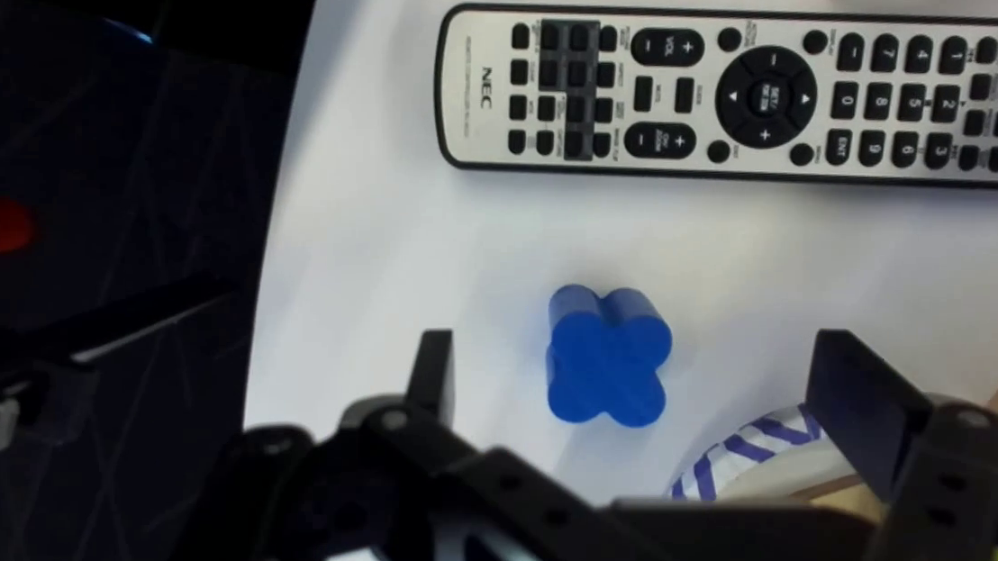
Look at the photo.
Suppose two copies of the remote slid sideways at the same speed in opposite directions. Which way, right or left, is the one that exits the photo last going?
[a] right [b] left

b

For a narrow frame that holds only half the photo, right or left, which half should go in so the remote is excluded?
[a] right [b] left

b

